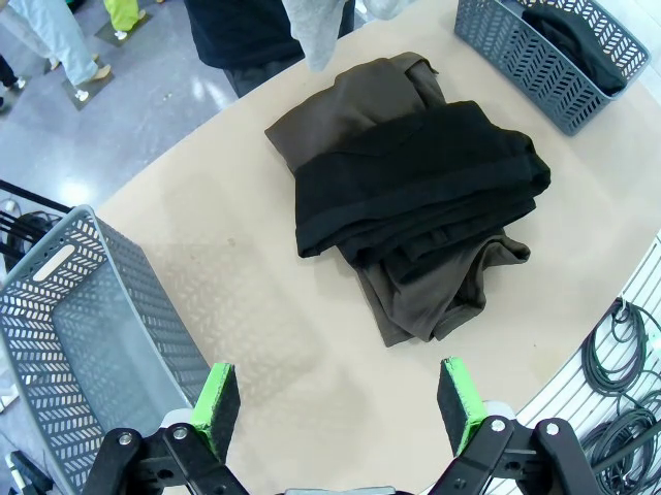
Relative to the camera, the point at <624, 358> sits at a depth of 53.2 cm.
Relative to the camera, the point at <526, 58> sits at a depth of 45.2 cm.
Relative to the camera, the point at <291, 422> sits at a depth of 42.4 cm.
